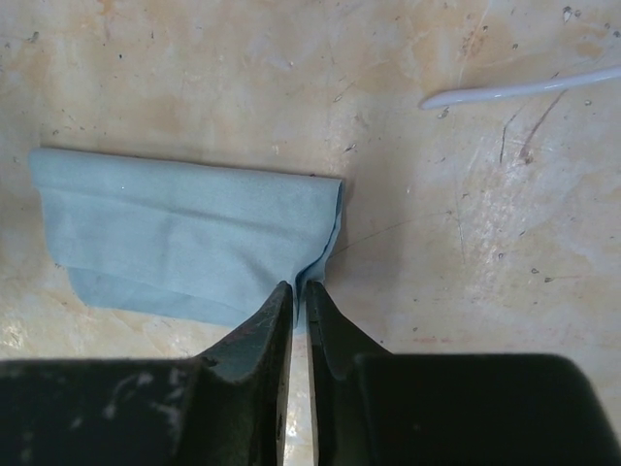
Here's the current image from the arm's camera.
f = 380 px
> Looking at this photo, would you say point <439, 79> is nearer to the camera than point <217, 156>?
yes
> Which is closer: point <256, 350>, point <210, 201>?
point <256, 350>
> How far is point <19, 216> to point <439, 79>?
19.9 cm
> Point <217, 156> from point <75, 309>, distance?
11.6 cm
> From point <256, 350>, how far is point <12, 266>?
18.4 cm
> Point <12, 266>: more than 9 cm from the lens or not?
yes
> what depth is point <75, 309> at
19.3 cm
